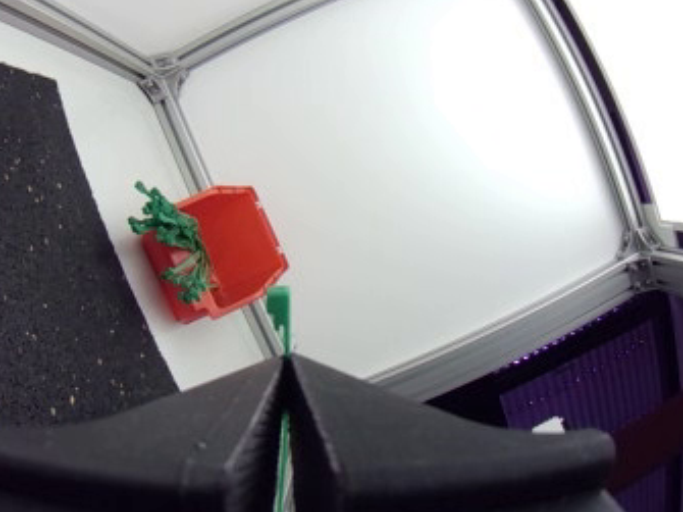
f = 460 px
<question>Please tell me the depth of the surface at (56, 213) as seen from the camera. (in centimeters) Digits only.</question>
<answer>37.2</answer>
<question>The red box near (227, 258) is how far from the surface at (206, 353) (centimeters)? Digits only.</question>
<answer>17.2</answer>
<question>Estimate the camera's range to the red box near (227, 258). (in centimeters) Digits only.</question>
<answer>71.3</answer>
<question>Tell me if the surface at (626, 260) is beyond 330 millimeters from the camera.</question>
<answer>Yes.</answer>
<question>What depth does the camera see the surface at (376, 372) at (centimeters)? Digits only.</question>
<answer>86.8</answer>
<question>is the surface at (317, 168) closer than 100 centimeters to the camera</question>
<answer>Yes.</answer>
